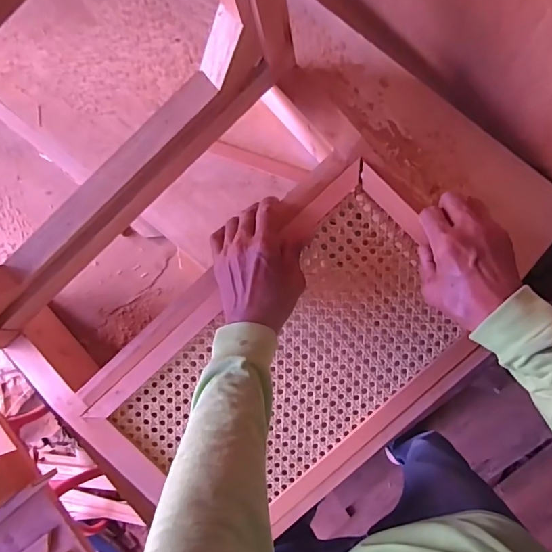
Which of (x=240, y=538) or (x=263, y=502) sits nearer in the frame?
(x=240, y=538)

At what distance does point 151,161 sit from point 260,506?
371 mm

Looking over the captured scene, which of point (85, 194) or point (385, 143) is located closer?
point (85, 194)

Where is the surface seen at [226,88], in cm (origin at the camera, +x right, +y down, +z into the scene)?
(-5.0, -19.2, 48.4)

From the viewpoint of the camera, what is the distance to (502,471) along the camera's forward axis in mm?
1344

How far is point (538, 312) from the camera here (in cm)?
36.6

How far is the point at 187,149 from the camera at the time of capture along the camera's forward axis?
0.511 metres

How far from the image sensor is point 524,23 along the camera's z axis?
1.336ft

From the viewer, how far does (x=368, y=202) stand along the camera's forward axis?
518 millimetres

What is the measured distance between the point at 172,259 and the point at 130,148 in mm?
183

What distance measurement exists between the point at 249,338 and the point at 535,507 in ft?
4.802

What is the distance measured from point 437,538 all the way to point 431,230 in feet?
1.285

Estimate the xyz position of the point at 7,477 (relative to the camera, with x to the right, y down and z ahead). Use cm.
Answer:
(-31.4, 23.8, 48.1)

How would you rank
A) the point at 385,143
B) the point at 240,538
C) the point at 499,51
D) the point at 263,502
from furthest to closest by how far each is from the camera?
the point at 385,143 → the point at 499,51 → the point at 263,502 → the point at 240,538

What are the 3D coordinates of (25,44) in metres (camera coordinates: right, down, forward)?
(-0.358, -0.324, 0.686)

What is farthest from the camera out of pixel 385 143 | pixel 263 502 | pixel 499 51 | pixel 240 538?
pixel 385 143

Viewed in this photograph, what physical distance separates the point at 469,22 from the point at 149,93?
0.418 meters

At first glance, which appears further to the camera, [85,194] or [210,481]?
[85,194]

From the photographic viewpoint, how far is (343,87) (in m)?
0.619

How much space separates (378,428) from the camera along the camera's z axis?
1.710 ft

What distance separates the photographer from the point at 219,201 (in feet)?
2.056

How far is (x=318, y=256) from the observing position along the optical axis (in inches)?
20.40

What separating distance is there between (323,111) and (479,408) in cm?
126.1
